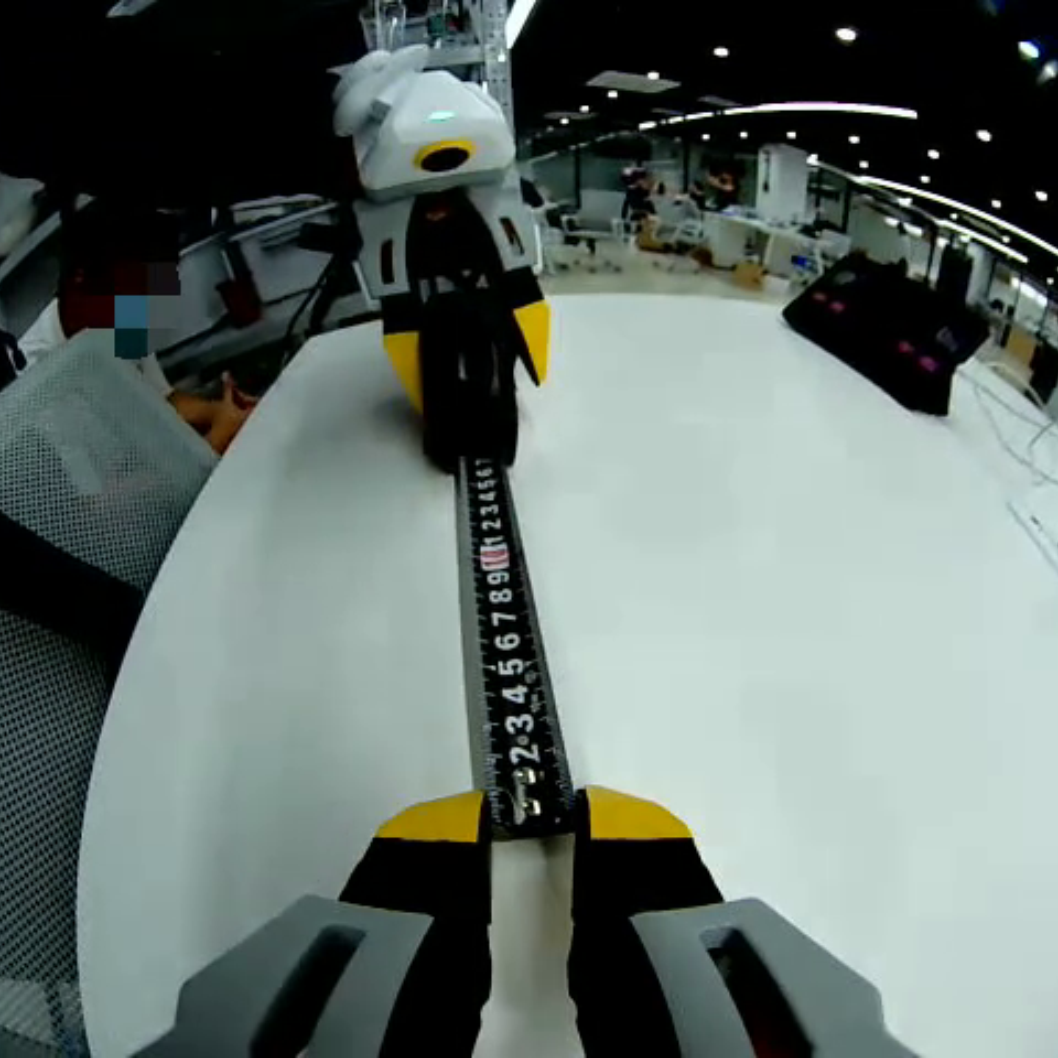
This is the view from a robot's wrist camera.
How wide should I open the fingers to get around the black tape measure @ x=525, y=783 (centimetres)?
The width across the black tape measure @ x=525, y=783 works out to 2.5 cm.
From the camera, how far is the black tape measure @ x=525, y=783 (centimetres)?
The estimated depth of the black tape measure @ x=525, y=783 from the camera is 11.7 cm.
